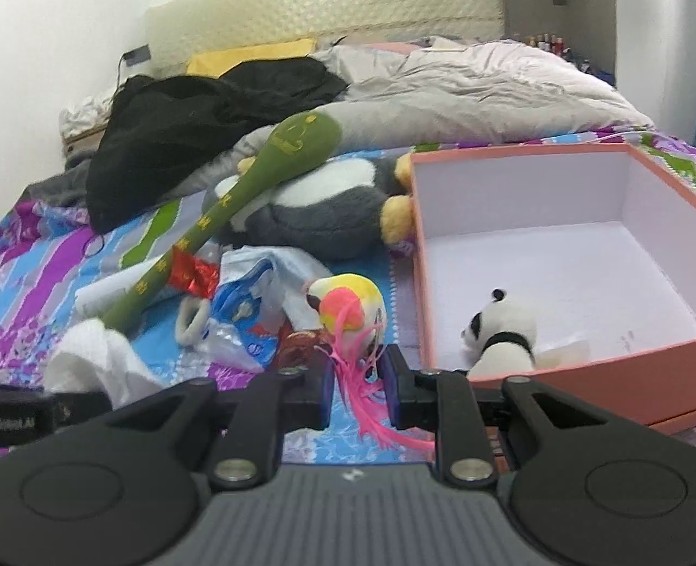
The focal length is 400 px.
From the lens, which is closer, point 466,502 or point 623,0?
point 466,502

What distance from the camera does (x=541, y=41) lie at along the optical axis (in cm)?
164.6

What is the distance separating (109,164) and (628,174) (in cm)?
88.5

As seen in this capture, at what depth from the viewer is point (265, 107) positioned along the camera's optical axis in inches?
29.50

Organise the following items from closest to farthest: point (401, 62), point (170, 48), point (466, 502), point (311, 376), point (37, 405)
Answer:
1. point (466, 502)
2. point (311, 376)
3. point (37, 405)
4. point (401, 62)
5. point (170, 48)

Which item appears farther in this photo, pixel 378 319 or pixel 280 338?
pixel 280 338

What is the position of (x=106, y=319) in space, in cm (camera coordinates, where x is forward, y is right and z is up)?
(43.9, -30.2, -5.0)

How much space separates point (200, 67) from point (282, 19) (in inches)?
18.26

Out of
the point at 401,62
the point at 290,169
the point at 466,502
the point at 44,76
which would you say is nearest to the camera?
the point at 466,502

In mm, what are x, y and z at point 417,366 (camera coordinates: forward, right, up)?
(368, 64, -78)

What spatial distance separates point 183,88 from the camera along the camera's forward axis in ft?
2.355

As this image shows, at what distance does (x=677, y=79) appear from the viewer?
4.550 feet

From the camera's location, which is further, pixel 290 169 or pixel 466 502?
pixel 290 169

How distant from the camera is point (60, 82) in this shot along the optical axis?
146.8cm

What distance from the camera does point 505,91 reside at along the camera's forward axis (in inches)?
32.68

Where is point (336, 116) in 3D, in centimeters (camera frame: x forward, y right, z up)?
(71.7, -2.3, 31.4)

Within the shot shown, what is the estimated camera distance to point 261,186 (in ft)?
1.614

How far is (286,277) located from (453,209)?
0.764ft

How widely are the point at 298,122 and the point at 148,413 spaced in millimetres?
490

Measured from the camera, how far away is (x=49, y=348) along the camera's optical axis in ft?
1.472

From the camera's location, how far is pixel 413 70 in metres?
1.046

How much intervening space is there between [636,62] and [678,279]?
1.782 meters

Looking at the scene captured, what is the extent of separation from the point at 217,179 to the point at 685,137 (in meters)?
2.465
